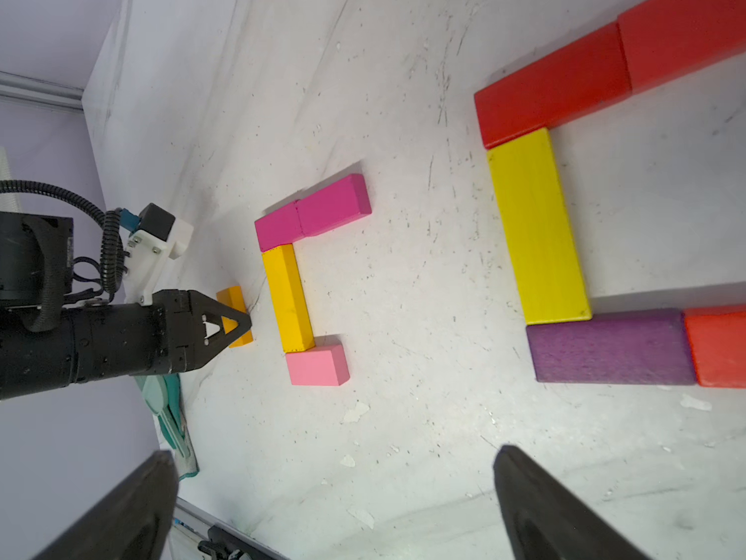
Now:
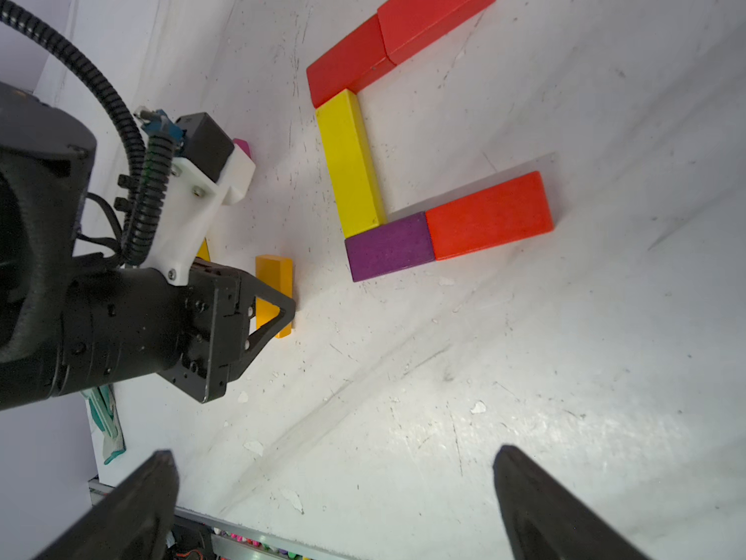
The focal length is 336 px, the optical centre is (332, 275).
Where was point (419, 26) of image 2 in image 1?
[705, 44]
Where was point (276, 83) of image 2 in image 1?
[411, 105]
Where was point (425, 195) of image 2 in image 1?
[668, 284]
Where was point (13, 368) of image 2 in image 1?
moved
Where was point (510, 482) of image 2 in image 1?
on the gripper
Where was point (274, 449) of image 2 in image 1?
[389, 525]
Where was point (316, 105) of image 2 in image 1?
[490, 145]
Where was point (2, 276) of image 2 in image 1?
moved
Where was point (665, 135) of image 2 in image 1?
out of view
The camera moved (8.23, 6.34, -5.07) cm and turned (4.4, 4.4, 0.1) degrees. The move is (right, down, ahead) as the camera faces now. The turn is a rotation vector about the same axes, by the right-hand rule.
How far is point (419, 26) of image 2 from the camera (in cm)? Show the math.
Same point in image 1: (705, 44)
Lens distortion: small, but non-square pixels can throw off triangulation
Depth by eye ≈ 19.6 cm
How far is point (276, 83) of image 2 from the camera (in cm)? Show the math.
Same point in image 1: (411, 105)
Lens distortion: small, but non-square pixels can throw off triangulation
Depth by eye ≈ 28.3 cm
